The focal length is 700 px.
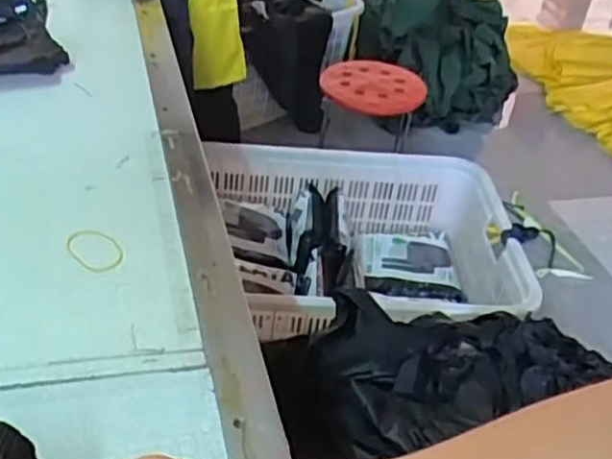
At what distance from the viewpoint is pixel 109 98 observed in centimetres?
100.3

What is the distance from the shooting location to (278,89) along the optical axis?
2.445 meters

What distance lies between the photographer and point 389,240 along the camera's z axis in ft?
5.778

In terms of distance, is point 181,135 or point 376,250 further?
point 376,250

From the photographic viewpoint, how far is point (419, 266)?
1.734 metres

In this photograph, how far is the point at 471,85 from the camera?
109.33 inches

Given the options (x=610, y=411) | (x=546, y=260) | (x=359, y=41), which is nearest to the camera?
(x=610, y=411)

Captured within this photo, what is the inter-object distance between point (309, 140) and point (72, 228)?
6.262 ft

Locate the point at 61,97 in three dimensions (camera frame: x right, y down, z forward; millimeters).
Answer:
(-347, -187, 984)

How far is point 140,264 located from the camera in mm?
709

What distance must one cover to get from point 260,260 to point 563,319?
914 millimetres

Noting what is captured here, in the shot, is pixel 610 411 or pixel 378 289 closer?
pixel 610 411

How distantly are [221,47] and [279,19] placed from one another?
0.684 meters

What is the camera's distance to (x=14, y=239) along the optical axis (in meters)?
0.720

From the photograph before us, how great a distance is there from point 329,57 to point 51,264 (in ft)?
6.201

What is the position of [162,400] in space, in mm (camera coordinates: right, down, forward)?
(-120, 144, 579)

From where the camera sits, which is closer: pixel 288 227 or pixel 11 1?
pixel 11 1

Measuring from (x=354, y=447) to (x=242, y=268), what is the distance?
56.1cm

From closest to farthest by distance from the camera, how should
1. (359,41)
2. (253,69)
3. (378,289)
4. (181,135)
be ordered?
1. (181,135)
2. (378,289)
3. (253,69)
4. (359,41)

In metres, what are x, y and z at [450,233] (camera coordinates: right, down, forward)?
(0.369, 0.012, 1.838)

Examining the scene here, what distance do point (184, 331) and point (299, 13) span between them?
6.340 ft

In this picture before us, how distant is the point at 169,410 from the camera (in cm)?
57.1

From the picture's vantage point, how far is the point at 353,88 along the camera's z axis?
1.982 metres
